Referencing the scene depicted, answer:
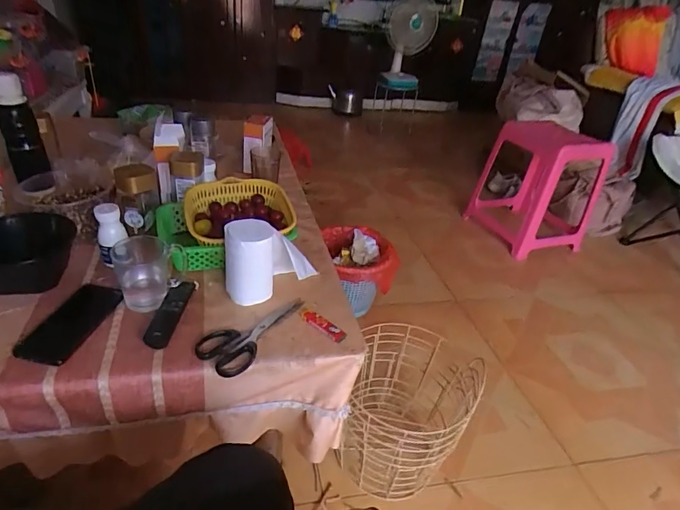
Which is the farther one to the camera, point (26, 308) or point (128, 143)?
point (128, 143)

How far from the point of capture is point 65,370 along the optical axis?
0.542 m

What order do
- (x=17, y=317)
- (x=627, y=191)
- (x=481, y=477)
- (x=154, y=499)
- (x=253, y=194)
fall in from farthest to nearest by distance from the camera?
1. (x=627, y=191)
2. (x=481, y=477)
3. (x=253, y=194)
4. (x=17, y=317)
5. (x=154, y=499)

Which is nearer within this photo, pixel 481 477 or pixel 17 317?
pixel 17 317

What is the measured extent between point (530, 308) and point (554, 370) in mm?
282

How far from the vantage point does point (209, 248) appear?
28.10 inches

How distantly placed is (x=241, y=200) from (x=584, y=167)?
1707mm

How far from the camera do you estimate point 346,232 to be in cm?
137.5

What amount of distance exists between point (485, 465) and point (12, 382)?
0.939 meters

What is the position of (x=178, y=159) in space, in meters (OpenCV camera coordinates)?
(-0.323, -0.190, 0.822)

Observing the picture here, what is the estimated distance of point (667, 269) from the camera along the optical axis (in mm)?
1798

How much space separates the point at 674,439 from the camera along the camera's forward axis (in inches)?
43.88

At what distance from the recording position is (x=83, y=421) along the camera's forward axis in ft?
1.882

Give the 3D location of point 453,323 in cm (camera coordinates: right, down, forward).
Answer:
(33.2, 20.5, 130.5)

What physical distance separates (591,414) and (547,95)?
1550 mm

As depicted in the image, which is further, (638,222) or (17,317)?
(638,222)

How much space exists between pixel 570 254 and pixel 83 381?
5.897ft

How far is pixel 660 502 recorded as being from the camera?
960mm

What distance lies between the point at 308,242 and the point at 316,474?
1.714ft

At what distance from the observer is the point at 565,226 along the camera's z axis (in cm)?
191.0

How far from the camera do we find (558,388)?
4.051 feet

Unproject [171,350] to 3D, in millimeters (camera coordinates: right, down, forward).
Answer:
(-246, 138, 602)

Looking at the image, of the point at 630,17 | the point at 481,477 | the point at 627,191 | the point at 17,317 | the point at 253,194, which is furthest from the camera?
the point at 630,17
